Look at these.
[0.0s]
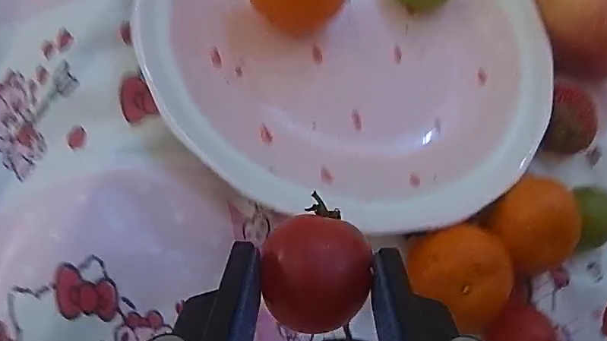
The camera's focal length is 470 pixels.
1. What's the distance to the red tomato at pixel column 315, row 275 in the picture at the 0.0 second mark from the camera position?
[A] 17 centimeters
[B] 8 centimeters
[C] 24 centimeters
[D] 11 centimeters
D
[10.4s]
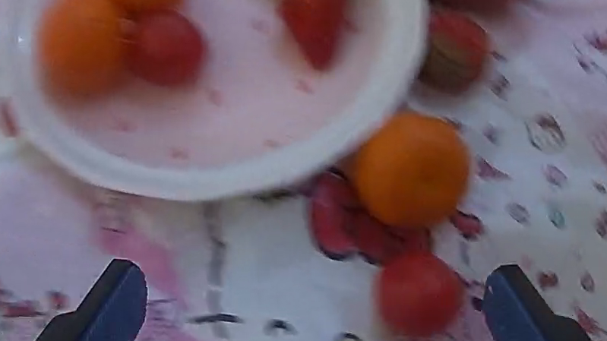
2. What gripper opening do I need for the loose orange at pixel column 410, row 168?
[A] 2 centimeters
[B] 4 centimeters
B
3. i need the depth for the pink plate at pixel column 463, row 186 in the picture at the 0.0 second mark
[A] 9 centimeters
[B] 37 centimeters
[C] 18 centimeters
C
